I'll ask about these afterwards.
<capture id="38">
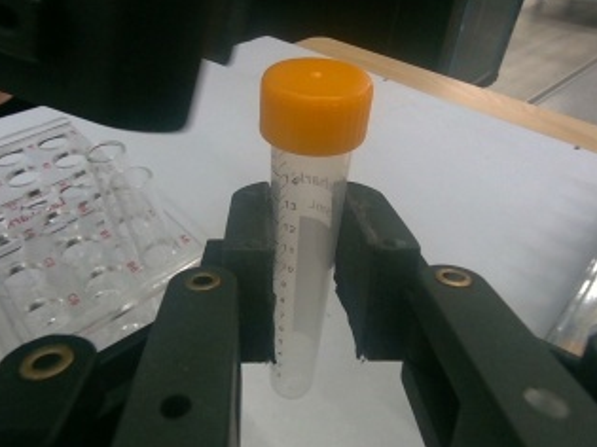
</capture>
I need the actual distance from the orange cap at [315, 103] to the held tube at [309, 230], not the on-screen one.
2.9 centimeters
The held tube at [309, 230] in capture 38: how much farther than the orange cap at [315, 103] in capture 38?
2.0 centimeters
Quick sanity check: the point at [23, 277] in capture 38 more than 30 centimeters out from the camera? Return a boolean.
false
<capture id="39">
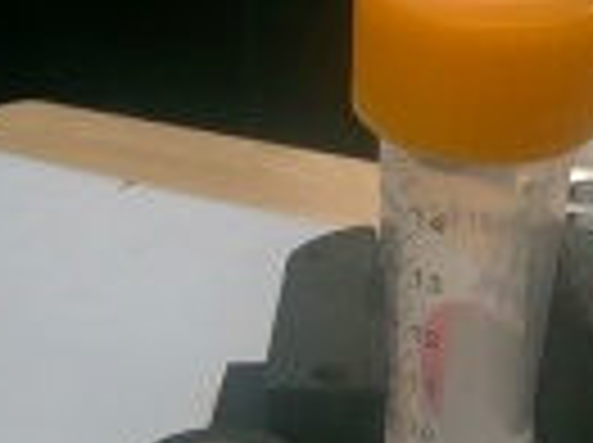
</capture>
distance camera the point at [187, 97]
149.4 centimeters
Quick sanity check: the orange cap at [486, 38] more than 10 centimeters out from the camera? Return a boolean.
false
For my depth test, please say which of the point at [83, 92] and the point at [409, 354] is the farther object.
the point at [83, 92]
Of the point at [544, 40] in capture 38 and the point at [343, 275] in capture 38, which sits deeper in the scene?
the point at [544, 40] in capture 38
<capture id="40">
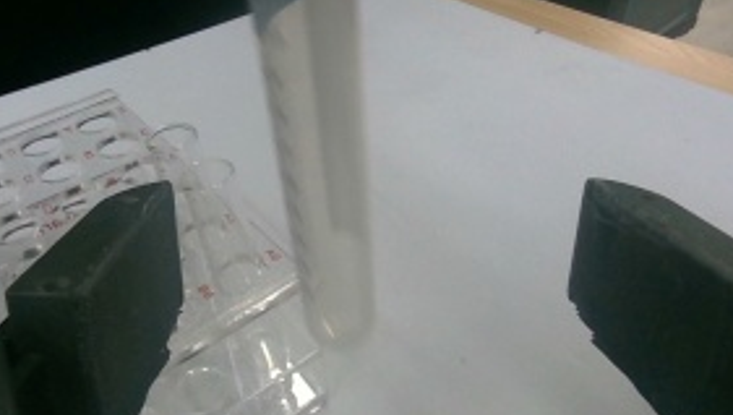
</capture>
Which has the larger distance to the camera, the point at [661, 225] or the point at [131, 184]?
the point at [131, 184]
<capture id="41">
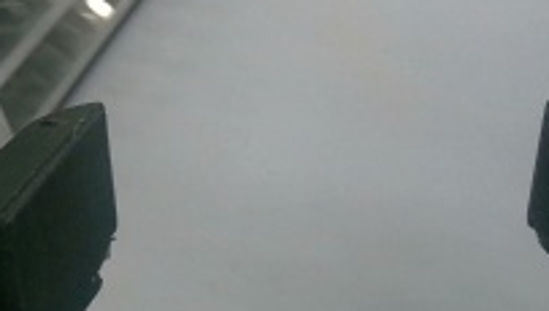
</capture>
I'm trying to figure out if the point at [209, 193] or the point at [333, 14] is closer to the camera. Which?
the point at [209, 193]
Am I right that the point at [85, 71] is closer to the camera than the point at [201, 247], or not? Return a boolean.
false
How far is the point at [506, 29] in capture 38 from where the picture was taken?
179.1 centimeters
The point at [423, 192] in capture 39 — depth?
7.9 centimeters
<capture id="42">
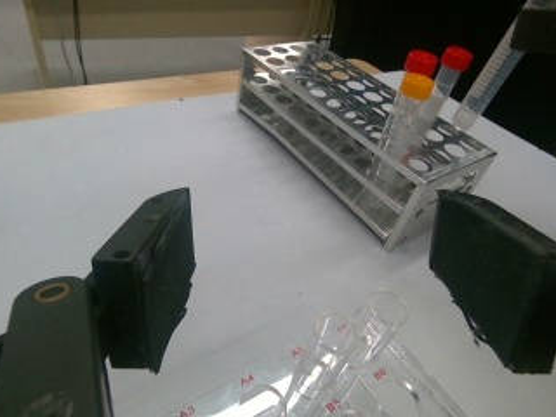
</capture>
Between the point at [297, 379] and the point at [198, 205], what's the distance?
19.4 centimeters
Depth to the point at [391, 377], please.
15.4 centimeters
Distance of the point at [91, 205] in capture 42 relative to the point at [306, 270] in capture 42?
17.3 centimeters
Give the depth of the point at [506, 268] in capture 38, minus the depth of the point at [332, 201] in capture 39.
-27.0 centimeters
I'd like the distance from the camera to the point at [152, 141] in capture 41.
23.9 centimeters
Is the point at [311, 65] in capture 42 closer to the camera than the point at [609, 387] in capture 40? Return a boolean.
false
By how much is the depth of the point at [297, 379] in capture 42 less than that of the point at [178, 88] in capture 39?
133.8 centimeters
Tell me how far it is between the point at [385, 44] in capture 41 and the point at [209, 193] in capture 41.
12.0 centimeters
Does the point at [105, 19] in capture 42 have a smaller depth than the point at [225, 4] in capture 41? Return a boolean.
false
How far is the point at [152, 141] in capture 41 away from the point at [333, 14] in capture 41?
12.1 centimeters
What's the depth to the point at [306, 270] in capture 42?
28.1 centimeters
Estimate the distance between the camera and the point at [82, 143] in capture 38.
22.7 centimeters
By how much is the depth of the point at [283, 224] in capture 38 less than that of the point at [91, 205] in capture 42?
20.5 centimeters
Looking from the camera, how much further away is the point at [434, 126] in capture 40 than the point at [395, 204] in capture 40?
5.7 centimeters
